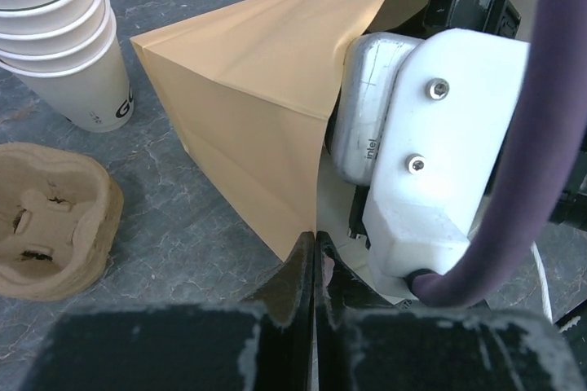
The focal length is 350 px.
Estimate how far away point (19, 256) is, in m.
0.265
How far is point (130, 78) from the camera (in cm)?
36.9
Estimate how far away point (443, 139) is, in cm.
9.2
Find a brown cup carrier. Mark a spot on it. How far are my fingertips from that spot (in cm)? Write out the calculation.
Where the fingertips would meet: pixel (314, 240), depth ≈ 14.9 cm
Brown cup carrier: pixel (46, 199), depth ≈ 28.4 cm
Ahead = object depth − fingertip depth = 28.4 − 14.9 = 13.5 cm
Right of the fingertips ≈ -22.1 cm
Down from the fingertips ≈ -1.7 cm
Distance = √(ahead² + right² + down²) = √(13.5² + (-22.1)² + (-1.7)²) = 26.0 cm
